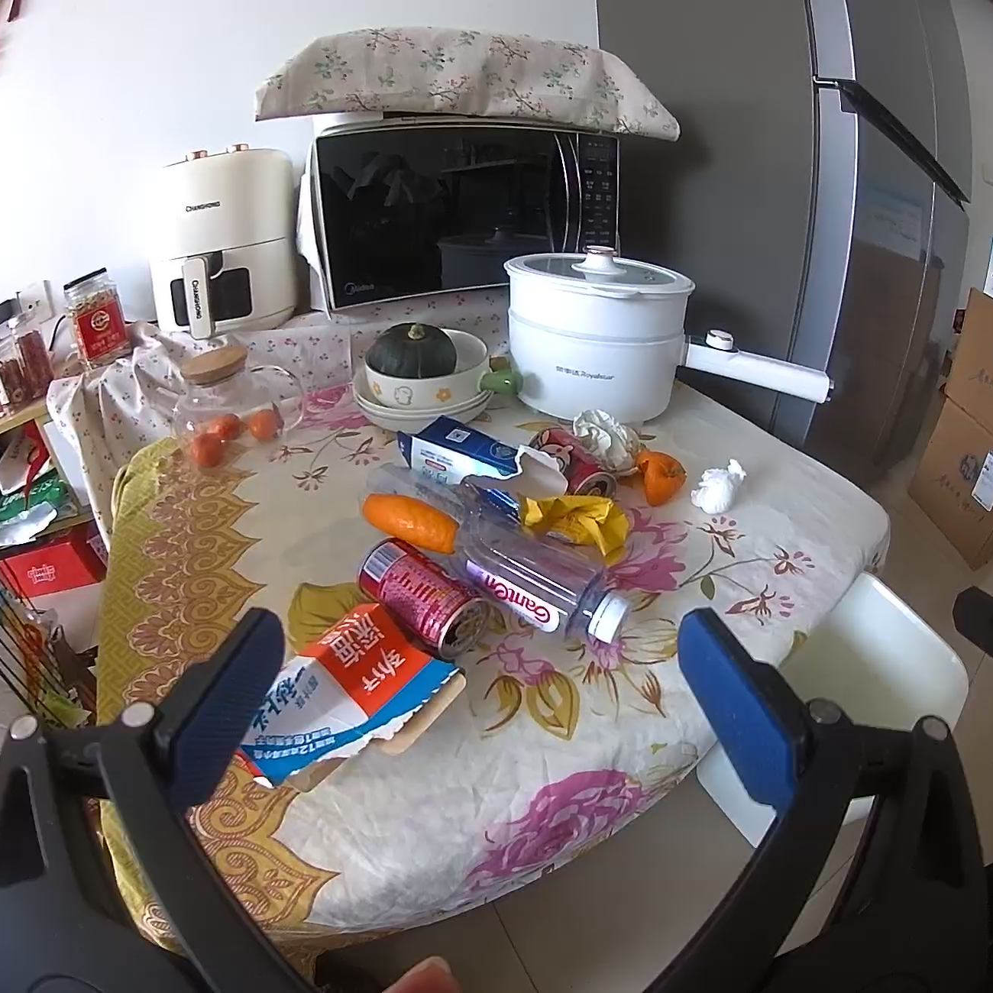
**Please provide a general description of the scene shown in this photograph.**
A cloth-covered table holds a mixture of kitchen items and litter, including crumpled paper, drink cans and torn packaging. Kitchen appliances stand towards the back, beside a tall grey refrigerator. Two dark gripper jaws with blue pads reach in from the lower edge of the view.

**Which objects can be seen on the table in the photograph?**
The table holds a white pot, an air fryer, a microwave, a glass jug, bowls, a dark squash, drink cans, a plastic bottle, torn cartons, orange fruit or peel, and crumpled paper and wrappers.

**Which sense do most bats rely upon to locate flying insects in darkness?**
Most insect-eating bats rely upon hearing, using the echoes of their own calls to locate prey.

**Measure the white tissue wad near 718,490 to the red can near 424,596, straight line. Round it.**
29 cm.

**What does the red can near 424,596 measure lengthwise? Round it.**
9 cm.

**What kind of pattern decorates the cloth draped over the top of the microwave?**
A small floral print

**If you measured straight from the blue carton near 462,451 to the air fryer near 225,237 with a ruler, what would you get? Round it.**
49 cm.

